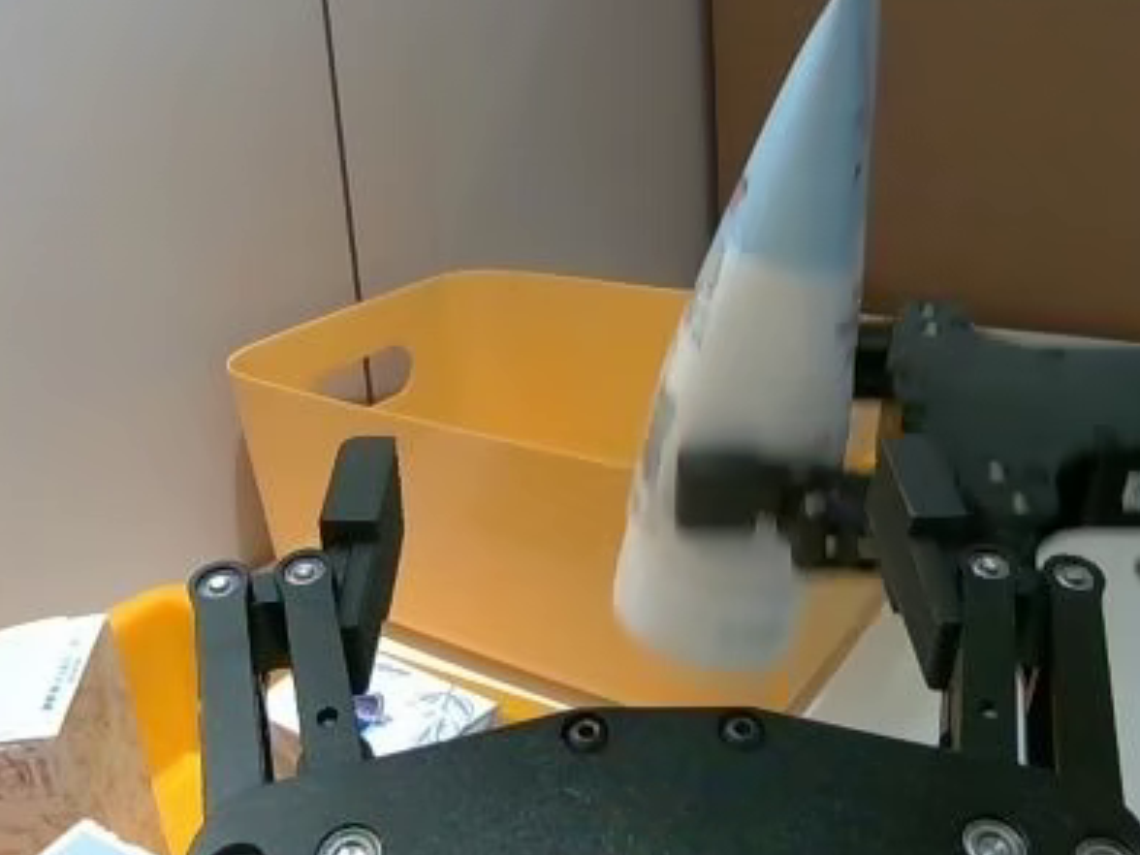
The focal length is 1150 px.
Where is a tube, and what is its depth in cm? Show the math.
Location: (760, 356)
Endpoints: (700, 278), (856, 322)
Size in the image = sqrt((856 - 700)^2 + (322 - 278)^2) = 162 px
Real size ≈ 3.6 cm
Depth = focal length * real size / size in the image = 1150 * 3.6 / 162 = 25.6 cm
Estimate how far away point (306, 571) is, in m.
0.162
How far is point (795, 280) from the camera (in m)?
0.242
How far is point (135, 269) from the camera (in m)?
0.511
